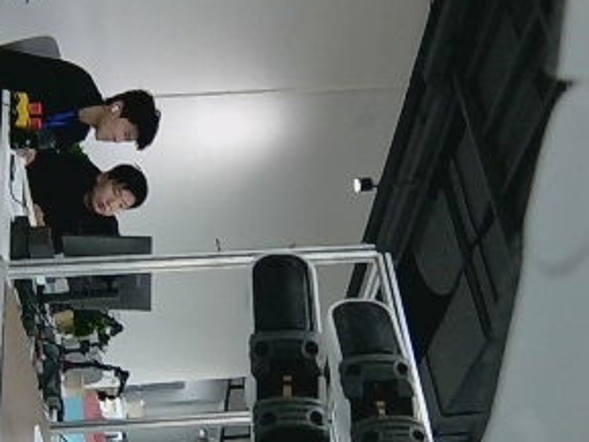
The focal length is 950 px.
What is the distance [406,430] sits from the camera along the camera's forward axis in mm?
236

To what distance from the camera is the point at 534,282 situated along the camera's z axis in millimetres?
167

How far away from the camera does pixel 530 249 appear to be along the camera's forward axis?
19.1 centimetres

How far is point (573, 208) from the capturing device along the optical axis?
13.3 centimetres
